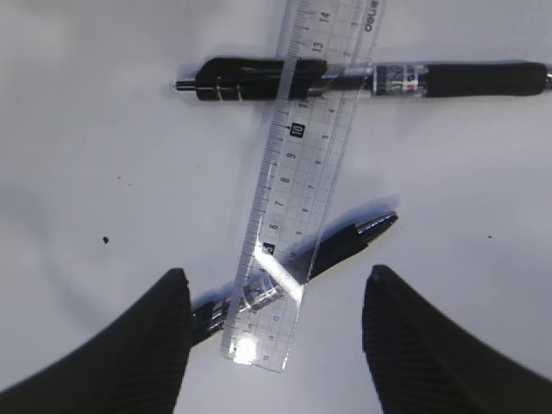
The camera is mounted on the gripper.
Estimate the left/right move needed to align the gripper with the ruler seen at (334, 32). Round it. Write numbers in words.

One inch right

In which lateral direction, left or right, does the pen seen at (354, 237) sit relative to the gripper?

Right

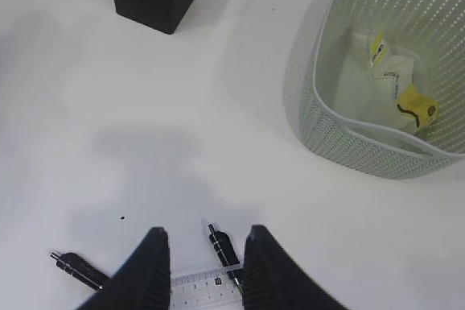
Estimate the left/right move needed to align the gripper with the pen seen at (72, 263). Round it. Write numbers in words.

Four inches left

In which lateral direction, left or right, does the basket seen at (421, 18) sit relative to the gripper?

Right

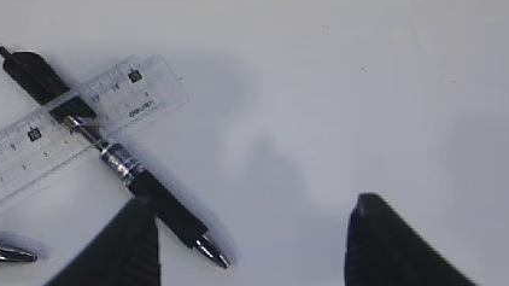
Estimate the left/right move needed to align the gripper with the ruler seen at (0, 167). Round it. Write numbers in words.

Four inches left

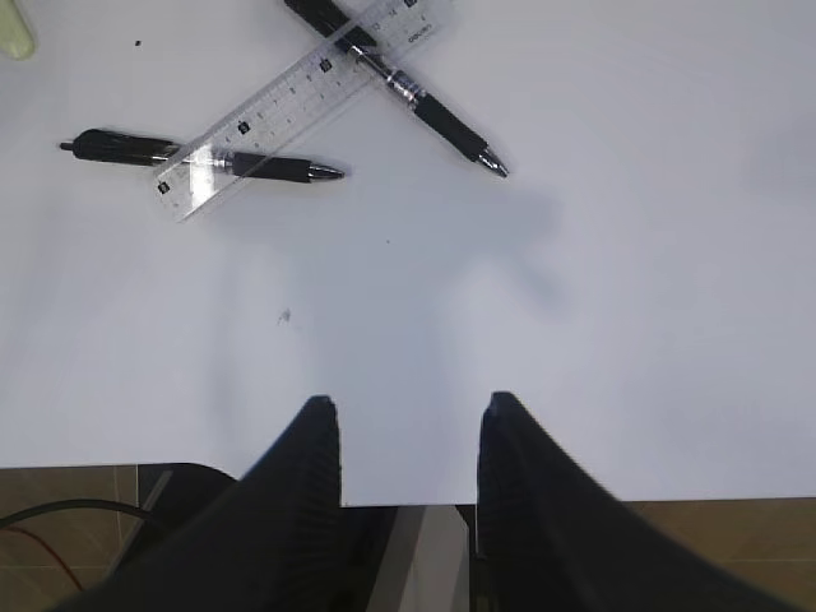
Estimate the left/right move needed to align the gripper with the pen seen at (94, 145). Round it. Write numbers in words.

Six inches left

